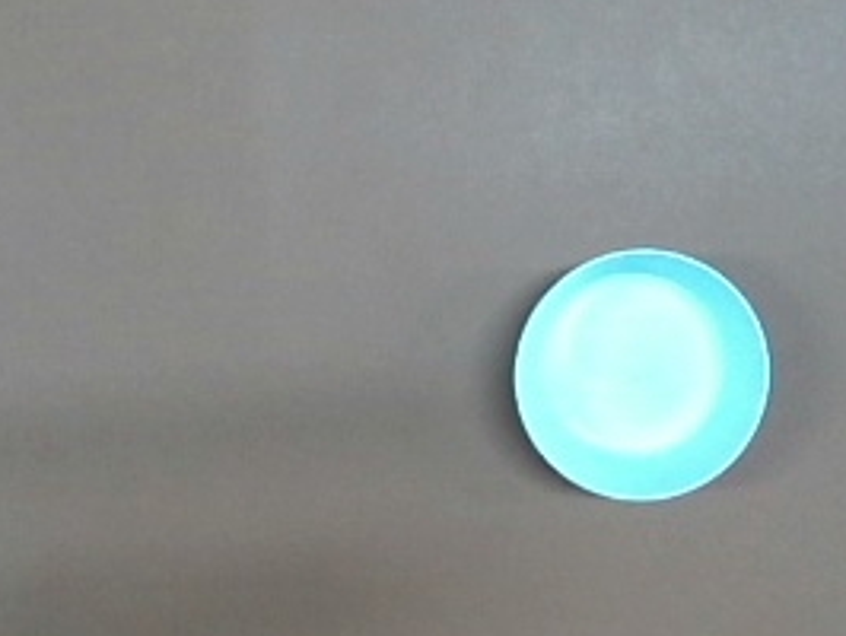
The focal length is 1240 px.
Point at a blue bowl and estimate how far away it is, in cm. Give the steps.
Pixel: (644, 373)
Edges: (516, 375), (768, 375)
Span in pixels = 768 - 516 = 252 px
Real span: about 12.1 cm
Depth = focal length * real span / span in pixels = 1240 * 12.1 / 252 = 59.5 cm
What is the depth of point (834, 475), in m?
0.623
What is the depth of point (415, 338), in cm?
61.8
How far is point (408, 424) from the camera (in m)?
0.625
